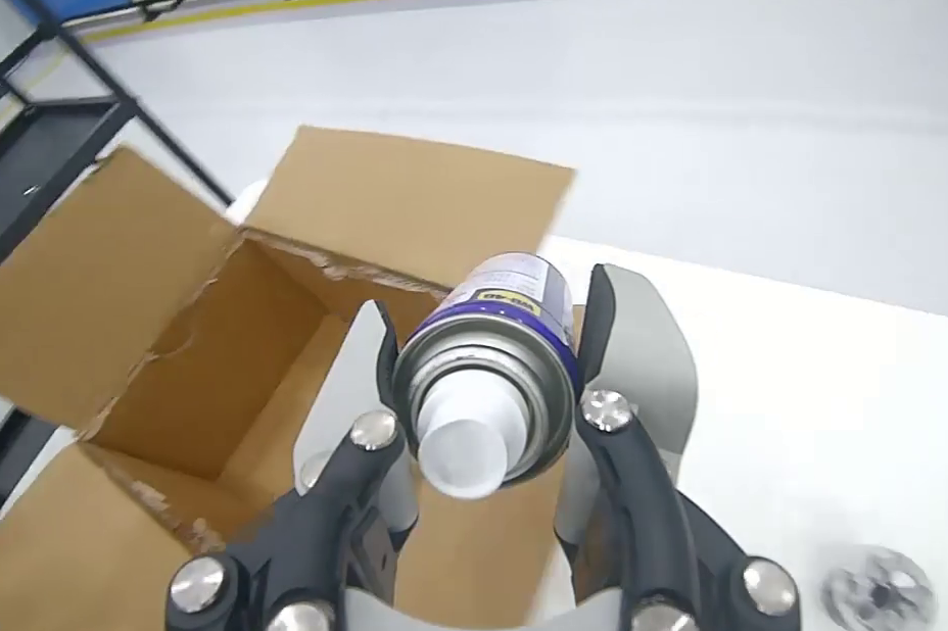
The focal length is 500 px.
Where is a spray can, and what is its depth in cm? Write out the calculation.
Position in the image: (506, 330)
Opposite edges: (393, 385), (577, 368)
Span in the image = sqrt((577 - 393)^2 + (385 - 368)^2) = 185 px
Actual span: about 3.8 cm
Depth = focal length * actual span / span in the image = 500 * 3.8 / 185 = 10.3 cm
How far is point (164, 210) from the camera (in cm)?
42.6
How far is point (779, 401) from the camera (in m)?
0.414
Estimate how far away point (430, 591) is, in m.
0.400
